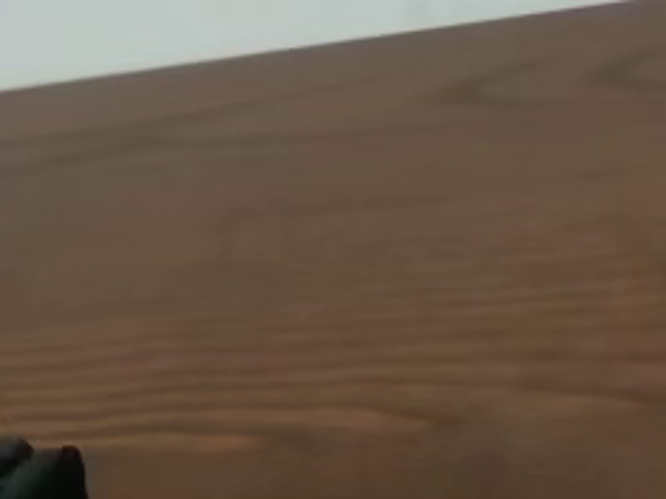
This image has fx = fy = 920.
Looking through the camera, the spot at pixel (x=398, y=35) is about 24 in away.
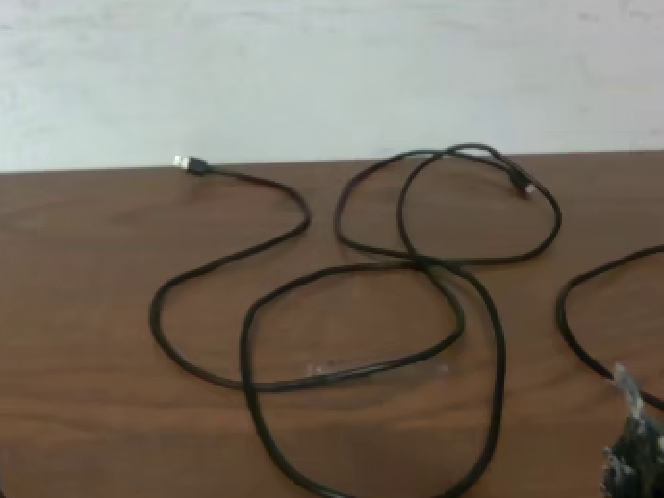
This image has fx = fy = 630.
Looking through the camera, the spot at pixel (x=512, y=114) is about 24 in away.
